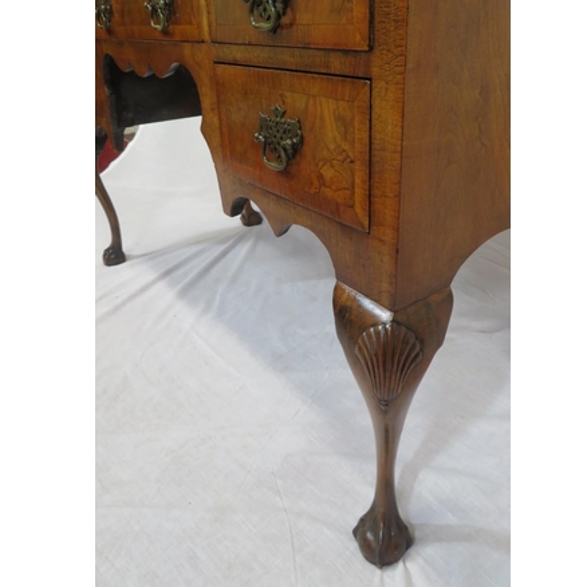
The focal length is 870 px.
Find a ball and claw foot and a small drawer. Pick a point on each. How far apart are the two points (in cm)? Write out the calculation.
Ball and claw foot: pixel (382, 538), depth ≈ 117.6 cm
Small drawer: pixel (299, 137), depth ≈ 108.4 cm
Gap in the image plane ≈ 53.9 cm
Depth gap = 117.6 − 108.4 = 9.2 cm
Straight-line distance = √(gap in the image plane² + depth gap²) = √(53.9² + 9.2²) = 54.7 cm
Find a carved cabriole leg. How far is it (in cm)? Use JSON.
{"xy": [387, 396], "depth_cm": 108.8}
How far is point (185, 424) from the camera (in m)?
1.485
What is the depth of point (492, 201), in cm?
112.1
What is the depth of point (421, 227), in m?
1.028
